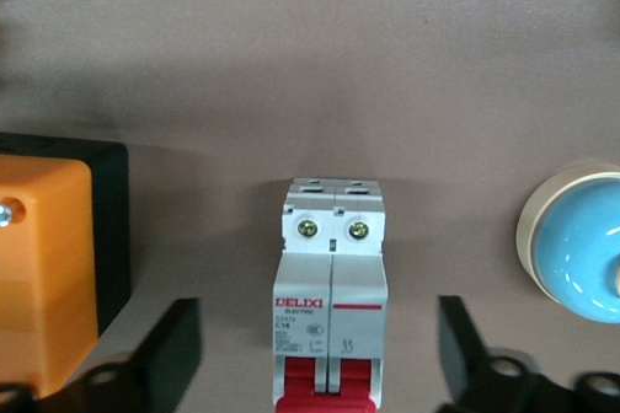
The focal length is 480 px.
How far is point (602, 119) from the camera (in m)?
0.198
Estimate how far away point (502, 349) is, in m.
0.223
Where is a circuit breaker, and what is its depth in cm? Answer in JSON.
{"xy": [331, 287], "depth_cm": 14.9}
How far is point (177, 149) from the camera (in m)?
0.202
